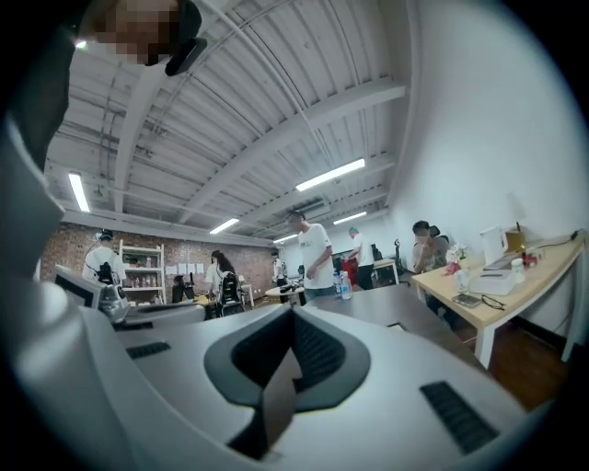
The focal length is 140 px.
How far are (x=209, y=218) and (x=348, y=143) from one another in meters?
4.276

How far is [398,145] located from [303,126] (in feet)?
6.721

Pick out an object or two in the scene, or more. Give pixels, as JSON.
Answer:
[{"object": "side wall", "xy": [496, 138]}]

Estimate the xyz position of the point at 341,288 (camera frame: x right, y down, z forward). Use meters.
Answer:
(0.384, 0.442, 1.046)

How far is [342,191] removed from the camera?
13.802 feet

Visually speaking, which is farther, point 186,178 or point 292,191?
point 292,191

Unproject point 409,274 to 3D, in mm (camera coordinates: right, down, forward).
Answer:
(3611, 1287, 3542)

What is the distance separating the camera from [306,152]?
2375 millimetres

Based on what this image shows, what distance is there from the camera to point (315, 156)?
2523mm

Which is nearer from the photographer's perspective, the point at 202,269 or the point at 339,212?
the point at 202,269

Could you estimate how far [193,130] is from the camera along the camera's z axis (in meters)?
1.411

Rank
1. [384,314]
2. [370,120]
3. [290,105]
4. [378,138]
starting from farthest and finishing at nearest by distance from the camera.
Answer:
[378,138] > [370,120] > [290,105] > [384,314]

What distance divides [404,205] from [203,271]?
20.537 feet

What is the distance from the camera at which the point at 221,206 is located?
3.562 meters

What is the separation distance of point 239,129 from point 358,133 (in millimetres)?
2034

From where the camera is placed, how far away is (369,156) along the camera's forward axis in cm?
271.4

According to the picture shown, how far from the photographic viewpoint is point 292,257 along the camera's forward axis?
5062 mm

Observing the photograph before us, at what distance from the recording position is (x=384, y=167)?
2.684 meters
